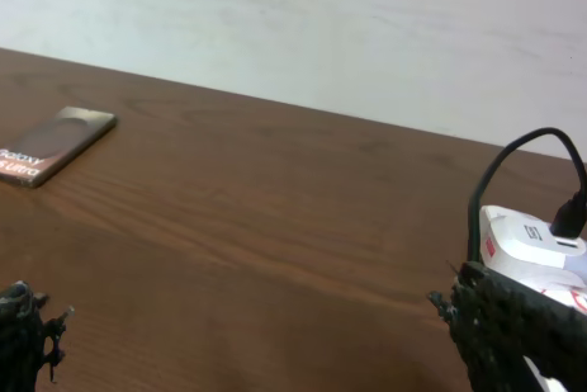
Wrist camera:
The black plug at (571, 216) appears at a camera distance of 11 inches.
With respect to the fingers, the black plug at (571, 216) is located on the right.
